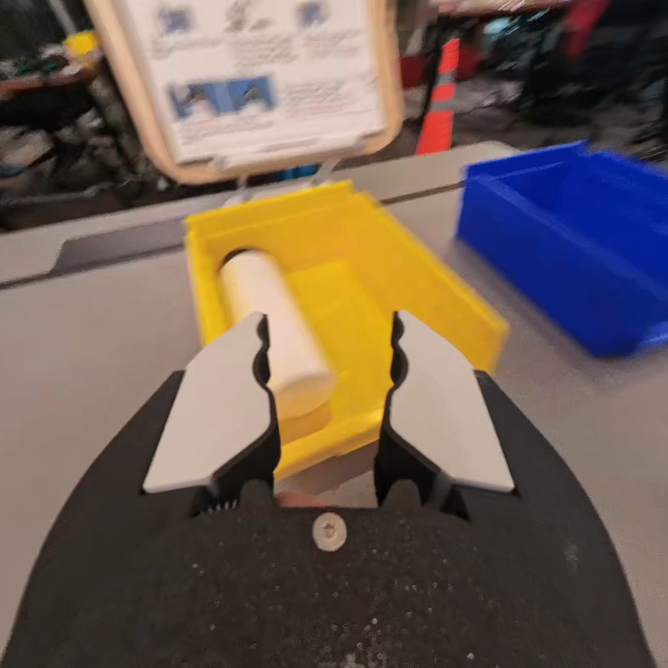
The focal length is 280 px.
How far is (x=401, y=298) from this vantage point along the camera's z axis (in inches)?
12.56

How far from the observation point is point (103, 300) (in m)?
0.396

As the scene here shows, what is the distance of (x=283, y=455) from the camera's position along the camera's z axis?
0.683ft

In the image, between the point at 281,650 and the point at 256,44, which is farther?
the point at 256,44

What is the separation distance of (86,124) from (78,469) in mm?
3267

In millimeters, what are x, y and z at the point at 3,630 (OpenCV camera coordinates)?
(-227, 203, 194)

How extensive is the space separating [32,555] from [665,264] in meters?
0.729

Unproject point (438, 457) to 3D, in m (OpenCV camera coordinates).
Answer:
(0.024, 0.028, 0.065)

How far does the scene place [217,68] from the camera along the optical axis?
0.336 m

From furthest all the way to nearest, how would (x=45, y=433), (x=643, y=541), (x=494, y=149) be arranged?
(x=494, y=149)
(x=45, y=433)
(x=643, y=541)

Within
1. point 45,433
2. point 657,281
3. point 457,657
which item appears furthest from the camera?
point 657,281

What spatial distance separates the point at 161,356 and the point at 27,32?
2275 millimetres

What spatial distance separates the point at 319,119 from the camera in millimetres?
381

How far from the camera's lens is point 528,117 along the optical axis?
2.519 m

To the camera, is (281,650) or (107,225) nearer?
(281,650)

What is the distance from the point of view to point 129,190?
208.2cm

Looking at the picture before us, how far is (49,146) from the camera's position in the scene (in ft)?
6.970

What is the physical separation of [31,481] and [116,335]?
165mm

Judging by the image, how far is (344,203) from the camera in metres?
0.382

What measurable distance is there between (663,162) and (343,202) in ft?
10.035

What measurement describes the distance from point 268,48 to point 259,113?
6.9 cm

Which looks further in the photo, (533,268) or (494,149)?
(494,149)

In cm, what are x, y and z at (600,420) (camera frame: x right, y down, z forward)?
(25.1, 8.1, 26.8)
